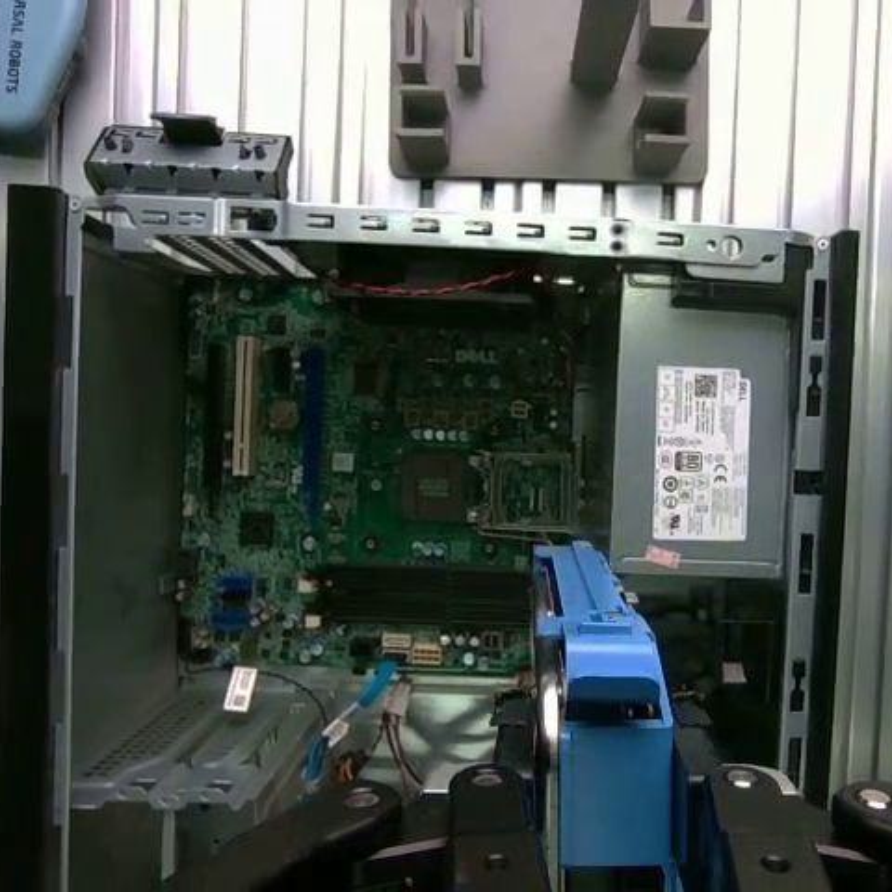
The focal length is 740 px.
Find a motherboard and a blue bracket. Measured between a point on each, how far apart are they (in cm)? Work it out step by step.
Motherboard: pixel (383, 465), depth ≈ 46.6 cm
Blue bracket: pixel (617, 729), depth ≈ 12.6 cm
Offset across the image ≈ 12.4 cm
Depth offset = 46.6 - 12.6 = 34.0 cm
Total distance = sqrt(offset across the image^2 + depth offset^2) = sqrt(12.4^2 + 34.0^2) = 36.2 cm
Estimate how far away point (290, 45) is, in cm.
47.5
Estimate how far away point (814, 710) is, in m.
0.326
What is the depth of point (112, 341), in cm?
38.1
